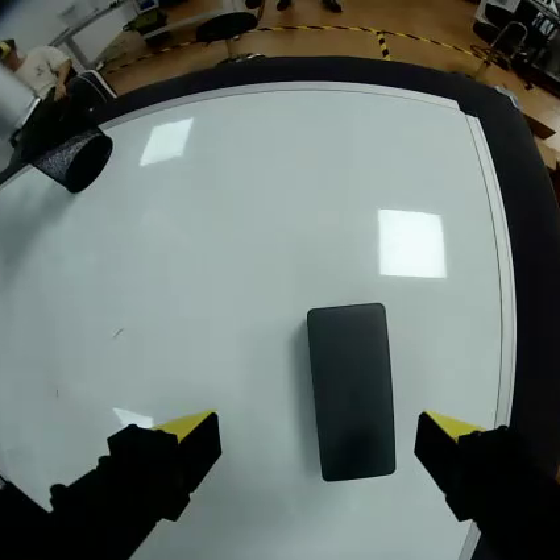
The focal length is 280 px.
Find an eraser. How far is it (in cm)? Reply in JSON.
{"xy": [349, 357], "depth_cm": 15.4}
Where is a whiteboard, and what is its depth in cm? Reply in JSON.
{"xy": [243, 236], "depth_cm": 20.4}
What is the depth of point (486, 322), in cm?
19.4
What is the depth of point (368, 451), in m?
0.149
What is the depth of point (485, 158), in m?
0.207
